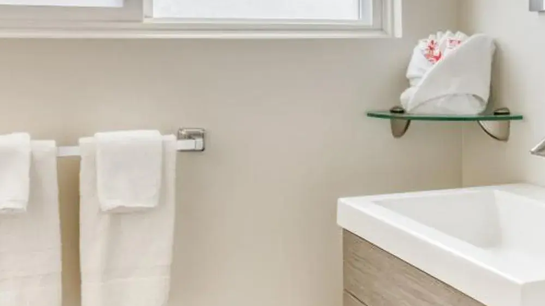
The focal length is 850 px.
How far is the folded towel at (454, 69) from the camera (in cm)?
193.2
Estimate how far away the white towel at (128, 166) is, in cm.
173.2
